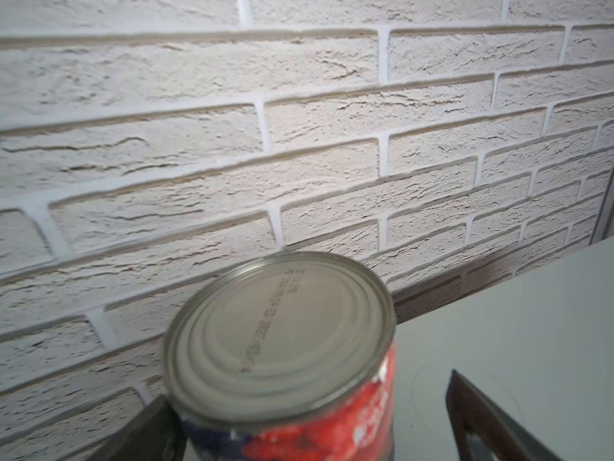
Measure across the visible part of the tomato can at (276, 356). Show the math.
Physical size ≈ 6.4 cm
Opposite edges: (163, 356), (395, 356)
Size in the image = 395 - 163 = 232 px
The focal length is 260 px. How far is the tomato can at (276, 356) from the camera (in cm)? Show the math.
Depth = focal length × physical size / size in the image = 260 × 6.4 / 232 = 7.2 cm
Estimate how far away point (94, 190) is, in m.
0.205
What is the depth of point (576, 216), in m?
0.553
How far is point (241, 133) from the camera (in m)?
0.235
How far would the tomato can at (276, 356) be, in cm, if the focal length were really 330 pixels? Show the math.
Depth = focal length × physical size / size in the image = 330 × 6.4 / 232 = 9.1 cm
